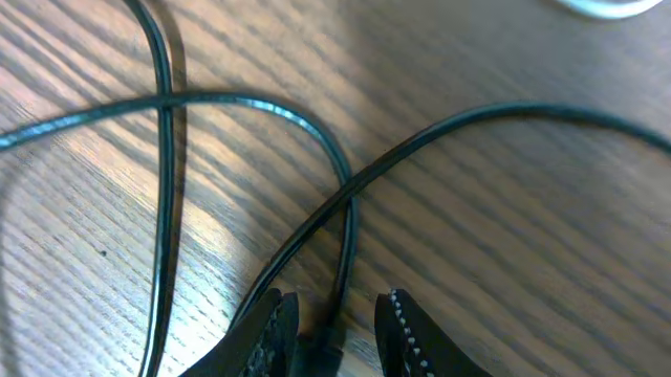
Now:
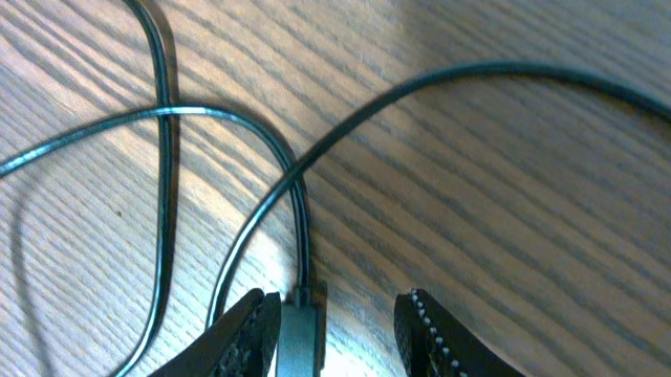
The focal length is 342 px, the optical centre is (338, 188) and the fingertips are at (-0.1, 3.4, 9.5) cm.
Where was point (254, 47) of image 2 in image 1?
[277, 67]
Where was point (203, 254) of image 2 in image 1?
[209, 305]
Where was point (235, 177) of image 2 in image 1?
[250, 215]
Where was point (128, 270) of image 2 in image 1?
[112, 323]
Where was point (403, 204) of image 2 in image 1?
[437, 249]
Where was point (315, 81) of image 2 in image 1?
[343, 108]
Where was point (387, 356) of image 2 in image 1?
out of view
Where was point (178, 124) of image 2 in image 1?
[184, 149]
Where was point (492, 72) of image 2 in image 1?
[534, 114]
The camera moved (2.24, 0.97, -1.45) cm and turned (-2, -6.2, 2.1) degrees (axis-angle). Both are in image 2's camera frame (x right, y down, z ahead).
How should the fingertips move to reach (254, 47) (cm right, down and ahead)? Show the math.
Match in image 1: (277, 67)
Lens distortion: small
With the camera's turn undone = (277, 67) rotated by (2, 6.2, -2.1) degrees = (309, 57)
Parallax in x = 309 - 254 = 55 px
Pixels from centre = 309 - 338 = -29 px
Depth = (focal length * move right - pixels from centre * move ahead) / parallax = (342 * 2.24 - (-29) * (-1.45)) / 55 = (766.08 - 42.05) / 55 = 724.03 / 55 = 13.2 cm
Right of the camera = (x - centre x) * depth / focal length = (254 - 338) * 13.2 / 342 = -3.2 cm
Down from the camera = (y - centre y) * depth / focal length = (47 - 188) * 13.2 / 342 = -5.4 cm
From the fingertips = (right, down, depth) - fingertips = (-3.2, -5.4, 13.2) - (-0.1, 3.4, 9.5) = (-3.1, -8.8, 3.7) cm
Between the fingers? no
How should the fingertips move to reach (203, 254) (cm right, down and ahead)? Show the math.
Match in image 1: (209, 305)
Lens distortion: small
With the camera's turn undone = (209, 305) rotated by (2, 6.2, -2.1) degrees = (255, 292)
Parallax in x = 255 - 203 = 52 px
Pixels from centre = 255 - 338 = -83 px
Depth = (focal length * move right - pixels from centre * move ahead) / parallax = (342 * 2.24 - (-83) * (-1.45)) / 52 = (766.08 - 120.35) / 52 = 645.73 / 52 = 12.4 cm
Right of the camera = (x - centre x) * depth / focal length = (203 - 338) * 12.4 / 342 = -4.9 cm
Down from the camera = (y - centre y) * depth / focal length = (254 - 188) * 12.4 / 342 = 2.4 cm
From the fingertips = (right, down, depth) - fingertips = (-4.9, 2.4, 12.4) - (-0.1, 3.4, 9.5) = (-4.8, -1.0, 2.9) cm
Between the fingers? no
